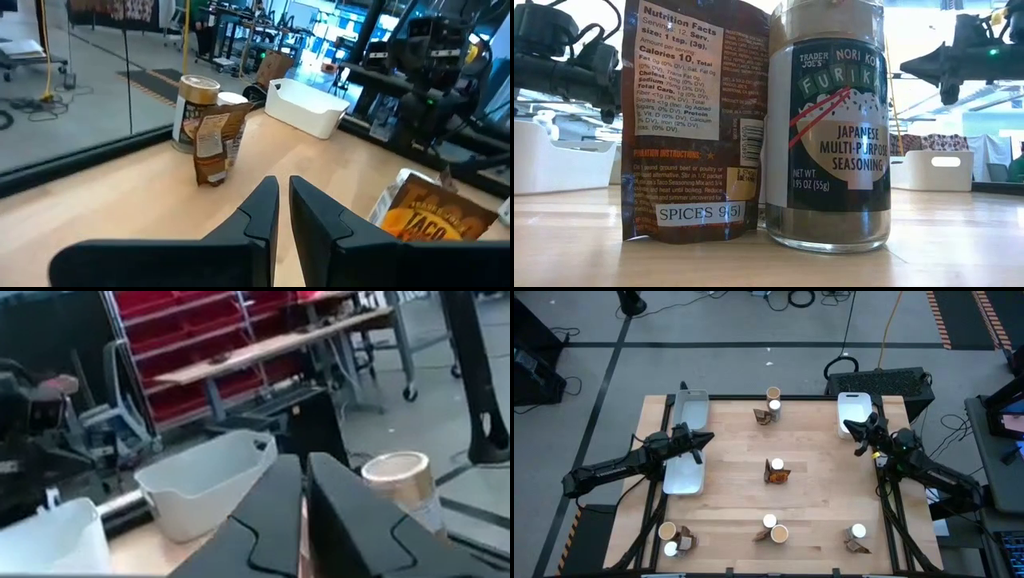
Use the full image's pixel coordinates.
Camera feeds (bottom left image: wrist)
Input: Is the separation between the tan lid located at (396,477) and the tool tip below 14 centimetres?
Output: Nope
